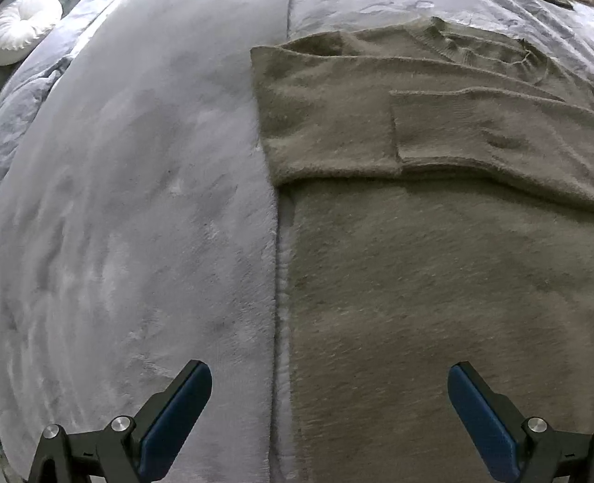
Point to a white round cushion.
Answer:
[20, 28]

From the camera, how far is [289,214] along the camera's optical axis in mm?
209

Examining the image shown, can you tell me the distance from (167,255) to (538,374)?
0.861ft

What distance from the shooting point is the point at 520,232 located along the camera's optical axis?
154 millimetres

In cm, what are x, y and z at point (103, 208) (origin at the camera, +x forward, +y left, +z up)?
(21.4, 17.4, 3.5)

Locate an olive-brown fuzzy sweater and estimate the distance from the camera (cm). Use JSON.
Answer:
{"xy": [465, 298], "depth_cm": 15.3}

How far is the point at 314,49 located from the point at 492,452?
0.332 m

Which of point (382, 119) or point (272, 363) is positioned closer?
point (272, 363)

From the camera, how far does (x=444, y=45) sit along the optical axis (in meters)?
0.223

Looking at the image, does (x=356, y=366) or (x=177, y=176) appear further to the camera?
(x=177, y=176)

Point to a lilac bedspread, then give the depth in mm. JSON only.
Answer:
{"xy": [140, 203], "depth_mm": 207}

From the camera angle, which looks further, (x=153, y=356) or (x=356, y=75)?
(x=356, y=75)

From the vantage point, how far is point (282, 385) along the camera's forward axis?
17.3 centimetres

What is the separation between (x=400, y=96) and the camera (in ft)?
0.696

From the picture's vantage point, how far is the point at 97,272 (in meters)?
0.202

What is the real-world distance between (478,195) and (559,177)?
7.4 cm

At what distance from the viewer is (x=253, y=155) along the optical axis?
0.222m

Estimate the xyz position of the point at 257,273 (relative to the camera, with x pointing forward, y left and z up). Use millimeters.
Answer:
(193, 27, -22)

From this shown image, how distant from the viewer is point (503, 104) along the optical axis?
0.192 m

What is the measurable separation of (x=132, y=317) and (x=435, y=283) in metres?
0.215
